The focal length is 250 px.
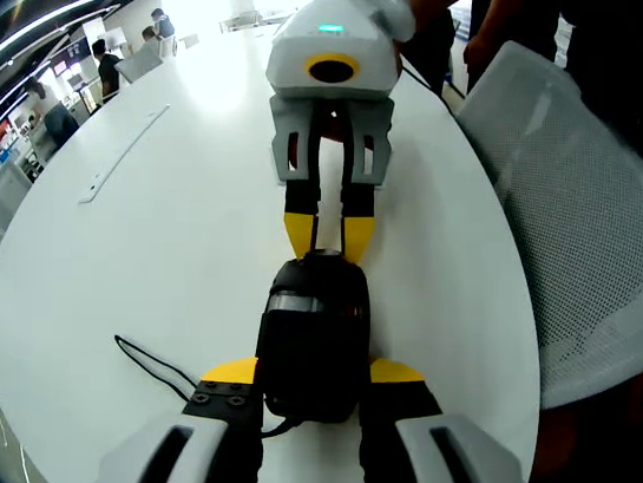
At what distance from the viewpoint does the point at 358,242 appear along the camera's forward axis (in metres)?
0.172

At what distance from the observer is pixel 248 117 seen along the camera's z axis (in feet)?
1.151

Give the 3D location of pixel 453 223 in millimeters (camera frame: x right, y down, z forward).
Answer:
(130, -18, 222)

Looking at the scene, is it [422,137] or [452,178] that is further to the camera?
[422,137]

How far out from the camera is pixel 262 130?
32.2cm

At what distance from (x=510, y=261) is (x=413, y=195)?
0.123 m

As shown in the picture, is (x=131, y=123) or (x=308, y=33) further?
(x=131, y=123)

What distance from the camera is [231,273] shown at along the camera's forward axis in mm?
199

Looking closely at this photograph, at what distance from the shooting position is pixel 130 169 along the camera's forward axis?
0.996 ft

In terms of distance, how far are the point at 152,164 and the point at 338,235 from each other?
0.302 meters

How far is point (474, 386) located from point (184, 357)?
0.222m

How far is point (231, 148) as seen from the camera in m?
0.302

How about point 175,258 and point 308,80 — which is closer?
point 308,80

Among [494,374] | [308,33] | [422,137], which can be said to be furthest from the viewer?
[422,137]

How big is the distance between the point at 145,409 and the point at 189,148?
1.090 ft

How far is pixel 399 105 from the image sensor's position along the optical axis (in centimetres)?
36.5

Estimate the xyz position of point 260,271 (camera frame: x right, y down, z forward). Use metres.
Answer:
(-0.050, 0.024, 0.199)

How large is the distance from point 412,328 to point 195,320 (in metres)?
0.168

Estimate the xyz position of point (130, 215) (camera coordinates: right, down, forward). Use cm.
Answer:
(-23.8, -3.3, 24.4)

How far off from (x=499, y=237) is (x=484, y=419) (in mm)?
176

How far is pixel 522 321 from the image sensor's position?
161mm

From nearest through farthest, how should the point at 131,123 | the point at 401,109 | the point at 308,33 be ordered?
the point at 308,33, the point at 401,109, the point at 131,123

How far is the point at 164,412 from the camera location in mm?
129
